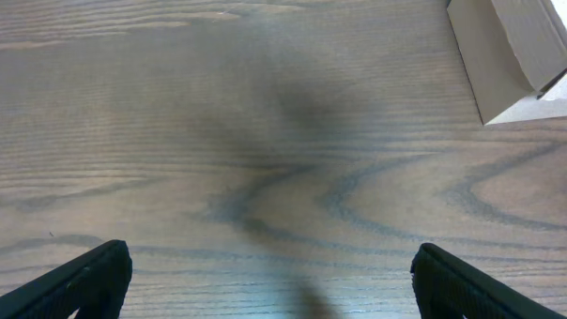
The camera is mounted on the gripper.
- wrist view, how much up or down to line the jaws with the box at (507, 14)? Measure in m.
- 0.064 metres up.
- Could you estimate how far the box is from the camera? Measure in m.
- Depth: 0.225 metres.
- how far sideways is the box from the tool tip
Measure in m.
- About 0.178 metres to the right, I think.
